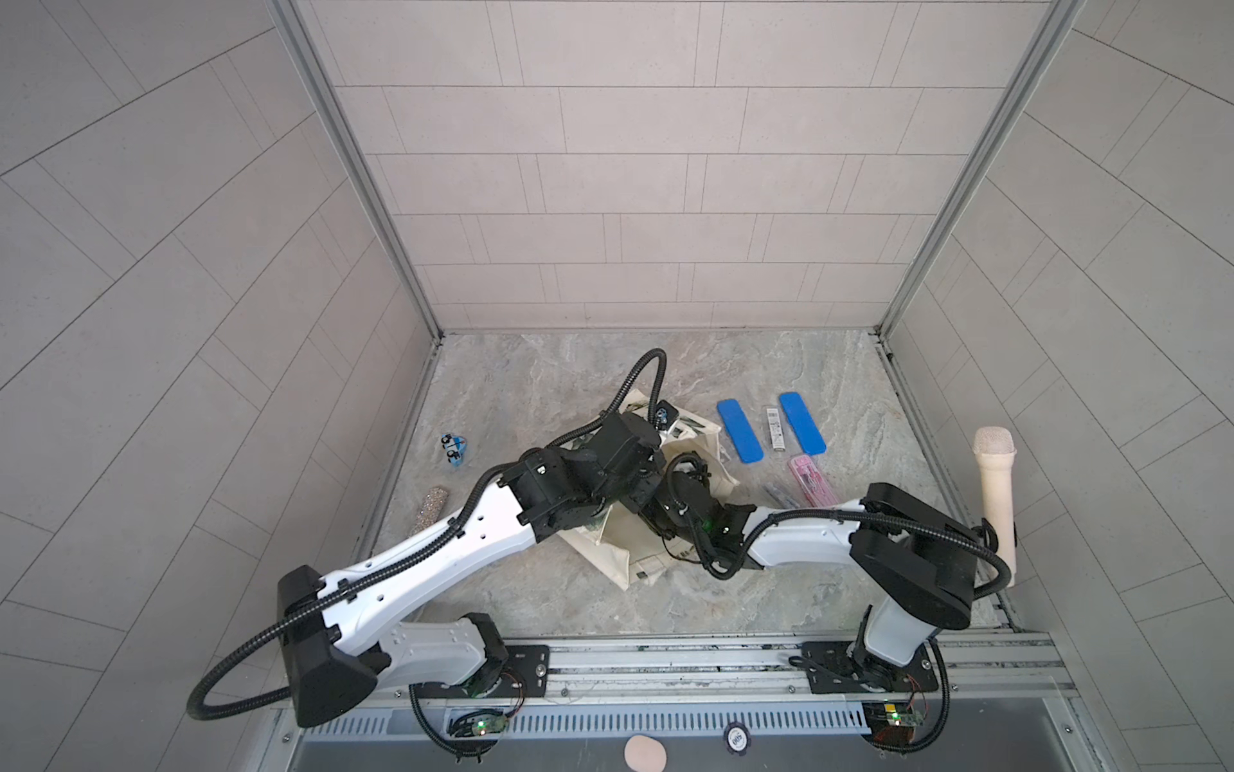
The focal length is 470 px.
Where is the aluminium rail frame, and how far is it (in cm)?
(549, 706), 70.4 cm
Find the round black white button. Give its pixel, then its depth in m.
(736, 731), 0.685 m
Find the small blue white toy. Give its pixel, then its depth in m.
(456, 447), 0.970 m
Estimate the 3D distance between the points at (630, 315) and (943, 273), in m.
0.713
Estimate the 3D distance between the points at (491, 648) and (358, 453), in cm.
50.5
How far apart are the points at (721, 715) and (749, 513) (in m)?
0.323
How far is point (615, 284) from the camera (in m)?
1.150
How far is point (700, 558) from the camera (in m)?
0.650
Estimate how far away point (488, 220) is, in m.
1.008
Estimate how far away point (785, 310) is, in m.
1.213
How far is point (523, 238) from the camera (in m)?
1.053
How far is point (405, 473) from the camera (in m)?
0.949
